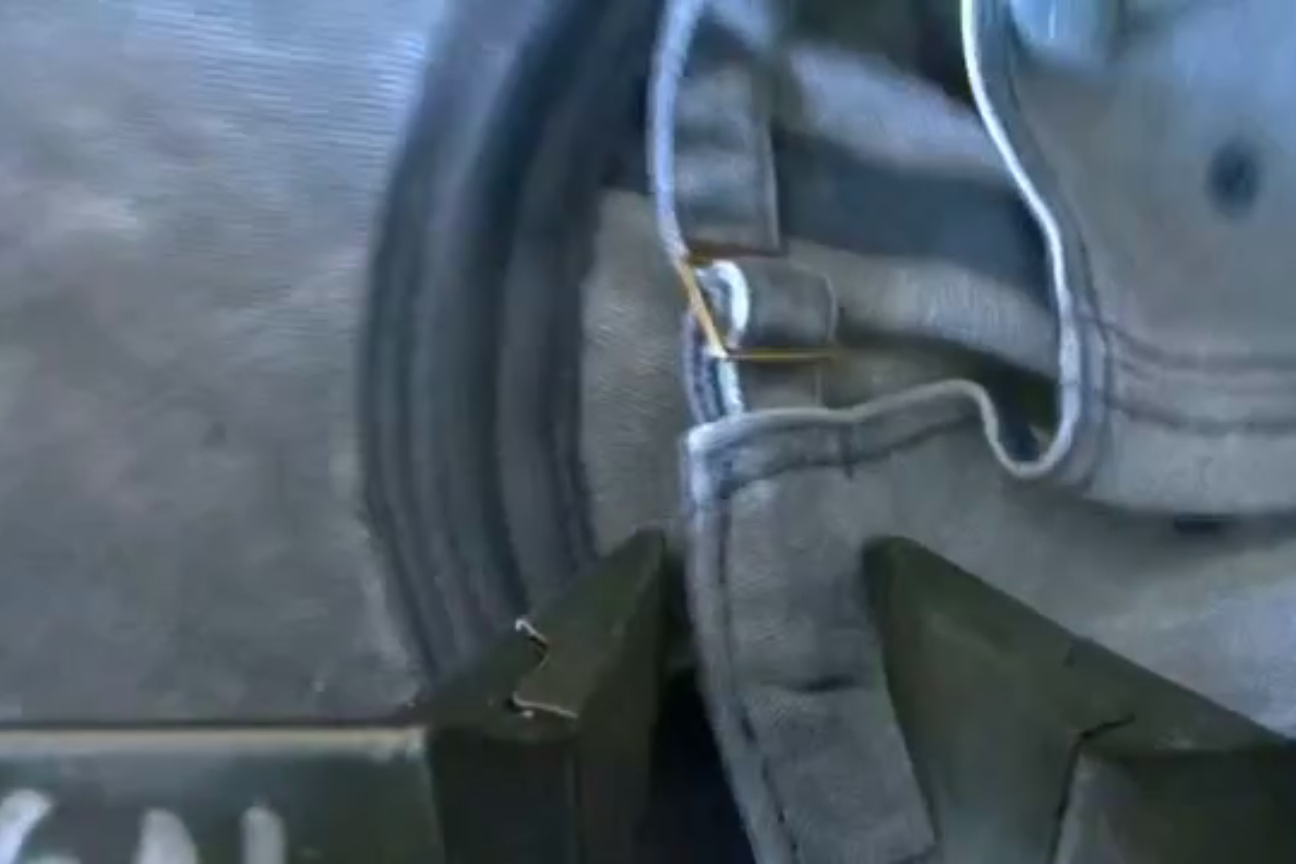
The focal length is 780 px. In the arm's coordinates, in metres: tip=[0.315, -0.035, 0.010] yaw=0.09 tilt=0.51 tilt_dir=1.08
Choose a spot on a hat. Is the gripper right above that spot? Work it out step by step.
Hat: at (771, 649)
Going straight down, the gripper lands at: (790, 573)
Gap right in the image ~ -0.006 m
Gap up in the image ~ -0.010 m
Image right, in the arm's axes = (cos(yaw), sin(yaw)) = (cos(0.09), sin(0.09)) = (0.996, 0.090)
Image up, in the arm's axes = (-sin(yaw), cos(yaw)) = (-0.090, 0.996)
Move = gap right * image right + gap up * image up = -0.006 * (0.996, 0.090) + (-0.010) * (-0.090, 0.996) = (-0.005, -0.011) m
New position = tip + move = (0.315, -0.035) + (-0.005, -0.011) = (0.310, -0.046) m
Distance to move = sqrt((-0.005)**2 + (-0.011)**2) = 0.012 m
Lined up (within 0.02 m)? 0.012 < 0.02, so yes
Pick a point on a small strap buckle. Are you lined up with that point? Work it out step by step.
Small strap buckle: at (757, 313)
Going straight down, the gripper lands at: (790, 573)
Gap right in the image ~ -0.008 m
Gap up in the image ~ 0.035 m
Image right, in the arm's axes = (cos(yaw), sin(yaw)) = (cos(0.09), sin(0.09)) = (0.996, 0.090)
Image up, in the arm's axes = (-sin(yaw), cos(yaw)) = (-0.090, 0.996)
Move = gap right * image right + gap up * image up = -0.008 * (0.996, 0.090) + 0.035 * (-0.090, 0.996) = (-0.011, 0.034) m
New position = tip + move = (0.315, -0.035) + (-0.011, 0.034) = (0.304, -0.001) m
Distance to move = sqrt((-0.011)**2 + 0.034**2) = 0.036 m
Lined up (within 0.02 m)? 0.036 >= 0.02, so no
